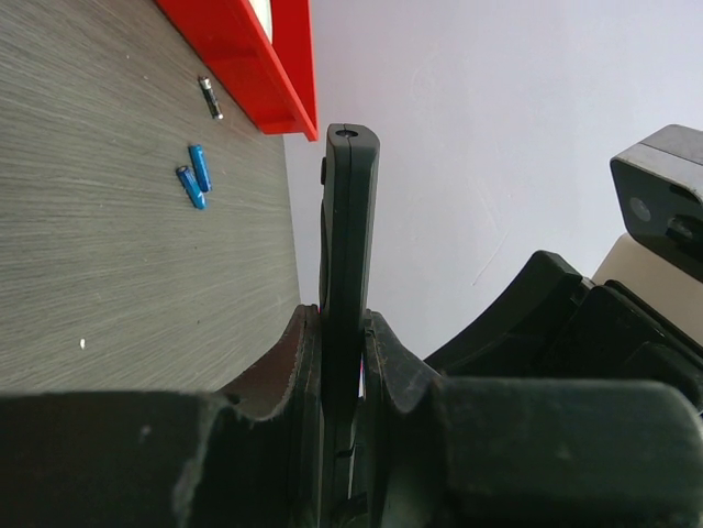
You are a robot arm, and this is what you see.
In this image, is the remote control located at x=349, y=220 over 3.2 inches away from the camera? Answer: Yep.
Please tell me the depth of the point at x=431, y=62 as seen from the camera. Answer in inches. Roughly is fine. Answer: 29 inches.
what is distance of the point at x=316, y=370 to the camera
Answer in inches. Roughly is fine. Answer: 4 inches.
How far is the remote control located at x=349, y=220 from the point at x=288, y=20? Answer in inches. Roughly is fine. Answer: 25 inches.
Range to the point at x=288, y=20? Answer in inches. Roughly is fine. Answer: 25 inches.
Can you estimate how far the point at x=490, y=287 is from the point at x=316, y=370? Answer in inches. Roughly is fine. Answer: 28 inches.
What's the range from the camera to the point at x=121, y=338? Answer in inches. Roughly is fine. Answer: 11 inches.
